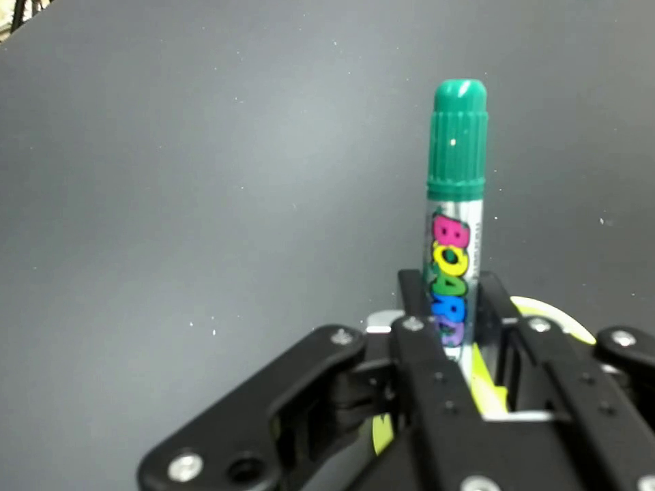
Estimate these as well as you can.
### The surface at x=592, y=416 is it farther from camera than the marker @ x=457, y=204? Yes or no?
no

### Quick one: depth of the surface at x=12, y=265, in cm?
about 27.5 cm

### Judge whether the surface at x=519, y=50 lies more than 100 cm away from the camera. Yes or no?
no

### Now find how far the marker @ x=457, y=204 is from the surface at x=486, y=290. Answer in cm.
about 2.8 cm

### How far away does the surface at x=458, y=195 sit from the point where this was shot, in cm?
about 14.7 cm

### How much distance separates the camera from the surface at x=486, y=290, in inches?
about 6.0 in

